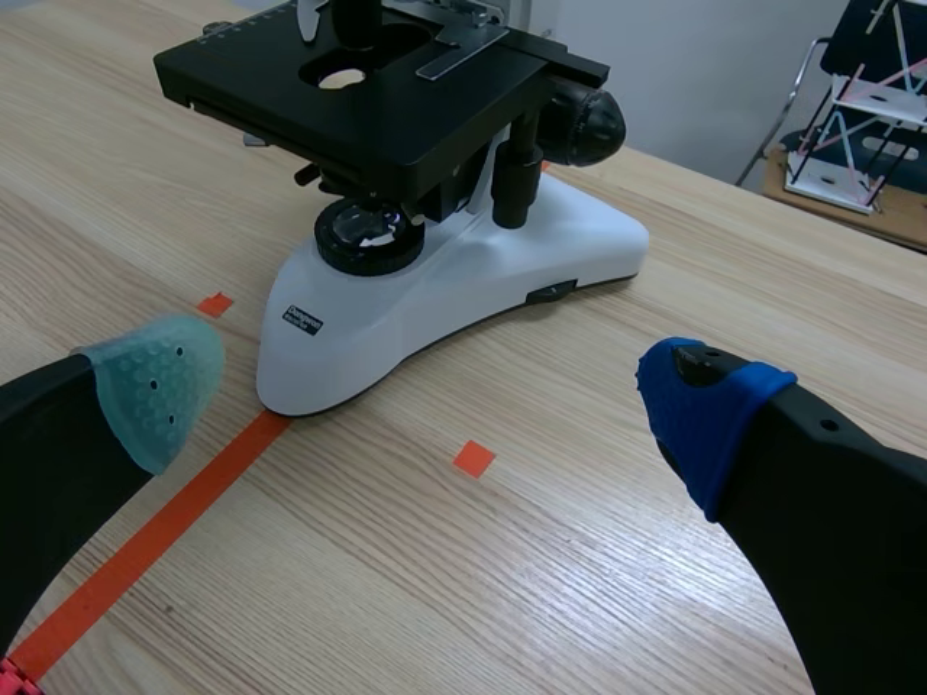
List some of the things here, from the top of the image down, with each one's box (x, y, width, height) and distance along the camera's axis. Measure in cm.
black and white microscope: [155, 0, 494, 416], 22.2 cm
black chair: [736, 0, 191, 193], 96.7 cm

